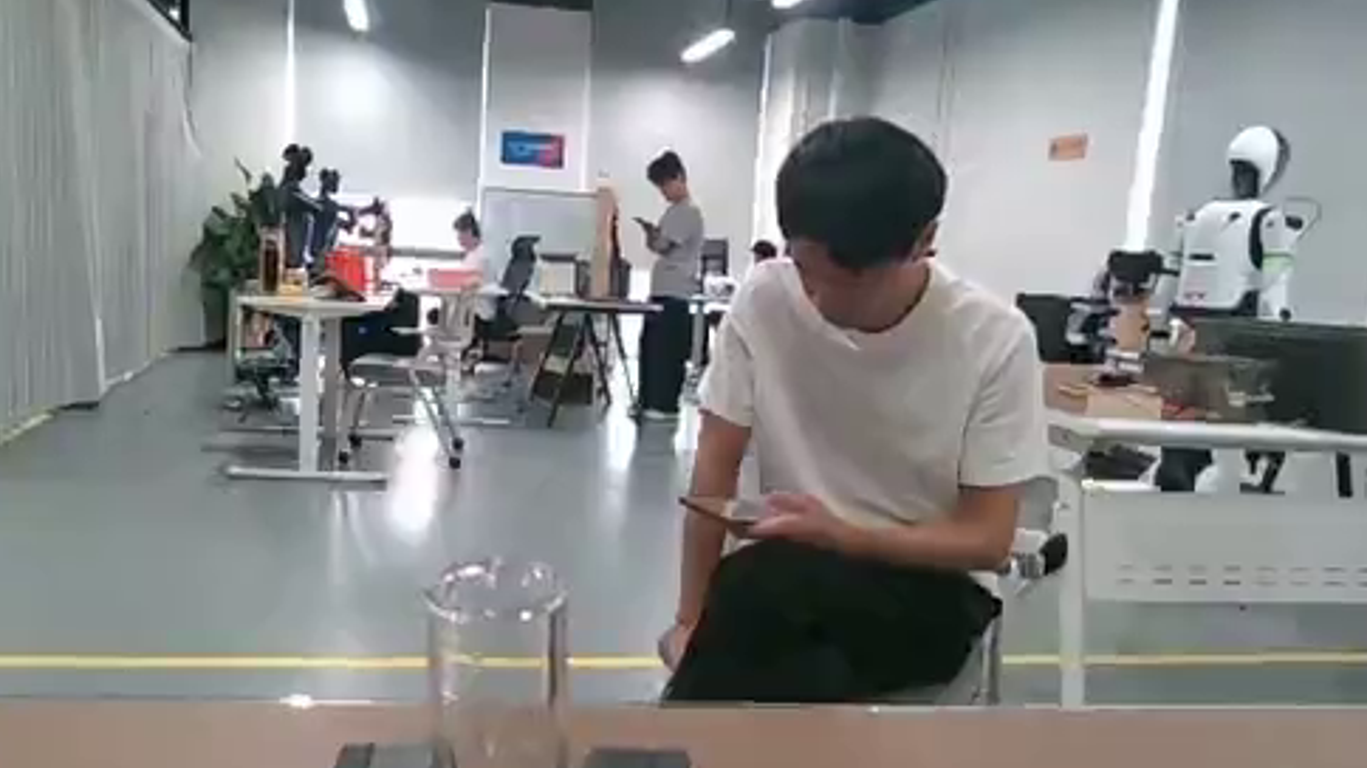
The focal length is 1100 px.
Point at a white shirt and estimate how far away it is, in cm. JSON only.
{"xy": [876, 422], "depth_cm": 145.1}
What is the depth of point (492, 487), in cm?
455.4
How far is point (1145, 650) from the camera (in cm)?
303.6
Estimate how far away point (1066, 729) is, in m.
0.670
